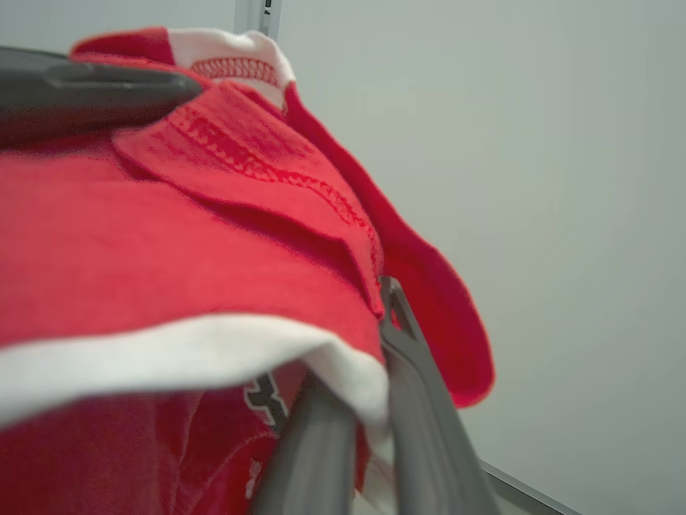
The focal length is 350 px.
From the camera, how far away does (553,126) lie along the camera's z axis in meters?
0.473

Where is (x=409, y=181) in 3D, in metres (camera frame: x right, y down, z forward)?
(0.116, -0.131, 0.598)

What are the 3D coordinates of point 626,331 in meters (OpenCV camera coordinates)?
(0.413, 0.108, 0.480)

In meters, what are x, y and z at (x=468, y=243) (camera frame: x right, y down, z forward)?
(0.209, -0.023, 0.572)

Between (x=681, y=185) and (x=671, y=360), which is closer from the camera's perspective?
(x=681, y=185)

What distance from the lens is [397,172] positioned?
0.605 metres

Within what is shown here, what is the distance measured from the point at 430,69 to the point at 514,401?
570mm

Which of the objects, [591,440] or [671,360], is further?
[591,440]

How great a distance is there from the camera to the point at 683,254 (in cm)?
42.8

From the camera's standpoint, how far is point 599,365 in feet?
1.665

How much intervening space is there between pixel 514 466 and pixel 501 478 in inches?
1.41

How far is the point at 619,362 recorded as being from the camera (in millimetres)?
492

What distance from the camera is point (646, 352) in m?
0.472

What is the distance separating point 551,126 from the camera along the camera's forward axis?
47.4 centimetres

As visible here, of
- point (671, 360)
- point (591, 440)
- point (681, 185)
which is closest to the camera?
point (681, 185)

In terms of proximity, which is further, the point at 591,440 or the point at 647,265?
the point at 591,440

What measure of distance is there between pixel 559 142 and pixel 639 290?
23.6cm

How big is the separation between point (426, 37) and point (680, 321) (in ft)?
1.804

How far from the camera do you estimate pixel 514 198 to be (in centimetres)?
52.1

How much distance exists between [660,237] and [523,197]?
7.18 inches

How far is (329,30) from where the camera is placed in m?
0.604

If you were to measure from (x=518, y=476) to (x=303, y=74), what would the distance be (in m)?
0.839

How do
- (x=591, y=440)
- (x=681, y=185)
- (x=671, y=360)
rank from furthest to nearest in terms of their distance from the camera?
(x=591, y=440) → (x=671, y=360) → (x=681, y=185)
